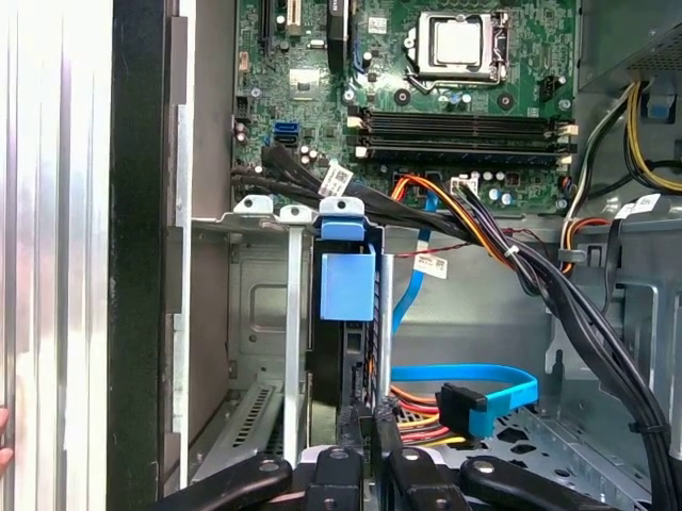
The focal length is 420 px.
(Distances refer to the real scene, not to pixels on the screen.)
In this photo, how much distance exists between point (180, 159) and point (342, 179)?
0.10 meters

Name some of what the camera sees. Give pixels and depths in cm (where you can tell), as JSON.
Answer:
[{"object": "motherboard", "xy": [426, 96], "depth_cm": 30.2}, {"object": "SATA cable", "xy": [480, 394]}]

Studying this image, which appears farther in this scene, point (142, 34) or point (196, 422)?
point (196, 422)

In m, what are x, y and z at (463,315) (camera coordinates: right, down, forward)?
(0.095, 0.042, 0.325)

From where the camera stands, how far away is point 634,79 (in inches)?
11.33

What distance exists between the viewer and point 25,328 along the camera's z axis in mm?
323

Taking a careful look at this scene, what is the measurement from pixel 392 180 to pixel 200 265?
0.467 ft

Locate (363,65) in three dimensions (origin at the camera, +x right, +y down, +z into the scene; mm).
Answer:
(17, -139, 298)

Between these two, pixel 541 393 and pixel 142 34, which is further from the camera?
pixel 541 393

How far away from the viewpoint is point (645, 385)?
199 mm

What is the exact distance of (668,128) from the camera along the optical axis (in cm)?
31.5

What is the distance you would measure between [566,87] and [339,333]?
0.26 meters

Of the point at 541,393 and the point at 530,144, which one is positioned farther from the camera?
the point at 541,393

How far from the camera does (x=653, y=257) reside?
0.22m

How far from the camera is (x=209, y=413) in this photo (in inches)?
9.86

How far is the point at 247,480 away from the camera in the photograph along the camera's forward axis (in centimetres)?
10.2

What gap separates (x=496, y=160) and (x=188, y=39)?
0.21 meters

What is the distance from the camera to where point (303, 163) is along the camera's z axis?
0.29 m
